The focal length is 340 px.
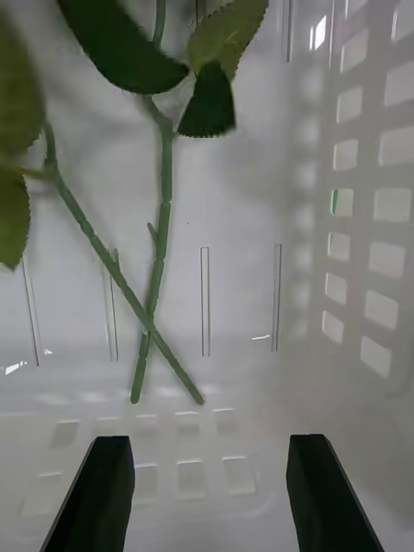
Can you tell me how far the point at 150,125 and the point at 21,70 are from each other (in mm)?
69

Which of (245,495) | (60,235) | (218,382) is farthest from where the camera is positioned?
(218,382)

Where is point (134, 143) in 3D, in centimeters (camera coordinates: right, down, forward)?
(-3.8, -7.6, 19.1)

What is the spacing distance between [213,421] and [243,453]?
3.1cm

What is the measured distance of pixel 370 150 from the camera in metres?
0.166

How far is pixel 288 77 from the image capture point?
7.48 inches

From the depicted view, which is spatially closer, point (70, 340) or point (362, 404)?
point (362, 404)

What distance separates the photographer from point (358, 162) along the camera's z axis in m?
0.175

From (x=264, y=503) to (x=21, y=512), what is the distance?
0.118 meters

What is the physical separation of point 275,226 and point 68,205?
12.3 centimetres

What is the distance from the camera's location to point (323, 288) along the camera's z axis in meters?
0.213

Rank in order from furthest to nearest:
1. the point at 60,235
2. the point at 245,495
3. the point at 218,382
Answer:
the point at 218,382, the point at 60,235, the point at 245,495

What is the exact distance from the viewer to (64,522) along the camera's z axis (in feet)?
0.258

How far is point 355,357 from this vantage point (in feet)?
0.622

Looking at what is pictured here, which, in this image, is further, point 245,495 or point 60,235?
point 60,235

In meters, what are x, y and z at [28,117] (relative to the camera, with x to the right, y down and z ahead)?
(-0.092, -0.084, 0.177)

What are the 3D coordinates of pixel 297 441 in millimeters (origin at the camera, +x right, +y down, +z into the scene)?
(30, 52, 107)

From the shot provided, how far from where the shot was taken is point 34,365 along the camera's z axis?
217 millimetres

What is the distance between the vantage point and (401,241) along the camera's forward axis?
15.4cm

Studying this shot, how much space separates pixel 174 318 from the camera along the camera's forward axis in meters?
0.218

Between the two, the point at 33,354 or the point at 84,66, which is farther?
the point at 33,354

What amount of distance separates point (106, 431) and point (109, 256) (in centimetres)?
10.9

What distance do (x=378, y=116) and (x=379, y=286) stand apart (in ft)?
0.269
